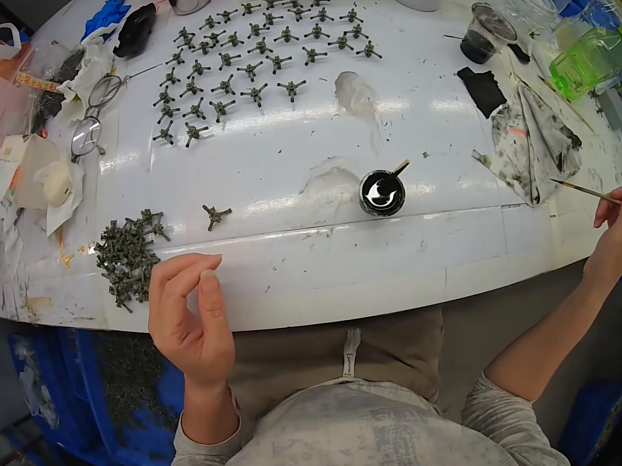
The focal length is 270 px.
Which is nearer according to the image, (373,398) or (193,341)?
(193,341)

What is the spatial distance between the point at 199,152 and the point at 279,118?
0.289 ft

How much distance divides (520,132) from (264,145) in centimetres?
30.7

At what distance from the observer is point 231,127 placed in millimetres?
252

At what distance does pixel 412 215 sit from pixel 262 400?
0.34 m

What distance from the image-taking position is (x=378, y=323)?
15.75 inches

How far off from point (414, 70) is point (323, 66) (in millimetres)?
106

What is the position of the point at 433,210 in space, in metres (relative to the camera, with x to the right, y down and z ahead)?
(0.119, -0.022, 0.244)

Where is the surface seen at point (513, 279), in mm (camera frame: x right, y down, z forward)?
(226, 50, 238)

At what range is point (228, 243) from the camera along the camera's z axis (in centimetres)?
24.2

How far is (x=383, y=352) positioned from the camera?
37.7 centimetres

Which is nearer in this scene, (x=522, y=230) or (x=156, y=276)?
(x=156, y=276)

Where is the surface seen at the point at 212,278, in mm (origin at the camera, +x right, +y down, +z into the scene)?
(-66, 30, 172)

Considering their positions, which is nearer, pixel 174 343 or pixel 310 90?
pixel 174 343

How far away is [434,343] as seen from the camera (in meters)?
0.41

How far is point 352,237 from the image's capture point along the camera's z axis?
242mm

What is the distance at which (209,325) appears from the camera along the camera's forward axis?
172 millimetres

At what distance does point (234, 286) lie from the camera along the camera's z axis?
0.24 meters

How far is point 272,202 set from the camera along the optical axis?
0.24 metres

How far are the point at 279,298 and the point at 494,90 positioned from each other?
35.9 cm

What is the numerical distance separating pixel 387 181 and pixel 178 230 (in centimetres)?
19.9
